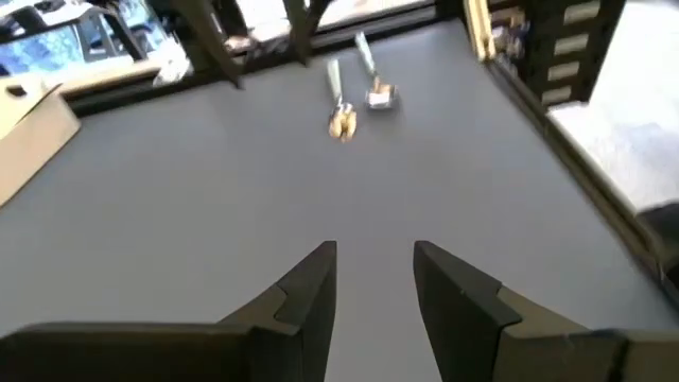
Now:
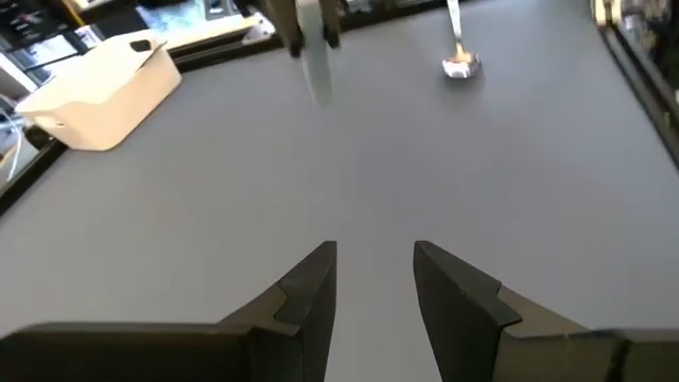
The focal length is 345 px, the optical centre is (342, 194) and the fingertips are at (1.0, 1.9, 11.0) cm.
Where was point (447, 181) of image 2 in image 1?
[390, 197]
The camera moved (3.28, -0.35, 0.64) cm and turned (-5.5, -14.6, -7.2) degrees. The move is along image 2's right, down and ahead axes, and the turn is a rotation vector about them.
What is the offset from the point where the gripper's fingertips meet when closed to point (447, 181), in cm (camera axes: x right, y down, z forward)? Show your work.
Match in image 1: (390, 197)
Lens distortion: small
Corrected for the turn = (390, 197) rotated by (5.5, 14.6, 7.2) degrees = (487, 175)
Shift in x = 487 - 447 = 40 px
Pixels from centre = 487 - 342 = 145 px
Depth = (focal length * move right - pixels from centre * move ahead) / shift = (345 * 3.28 - 145 * 0.64) / 40 = (1131.6 - 92.8) / 40 = 1038.8 / 40 = 26.0 cm
Right of the camera = (x - centre x) * depth / focal length = (447 - 342) * 26.0 / 345 = 7.9 cm
Down from the camera = (y - centre y) * depth / focal length = (181 - 194) * 26.0 / 345 = -1.0 cm
Offset = (right, down, depth) - fingertips = (7.9, -1.0, 26.0) - (1.0, 1.9, 11.0) = (6.9, -2.9, 15.0) cm
Between the fingers? no
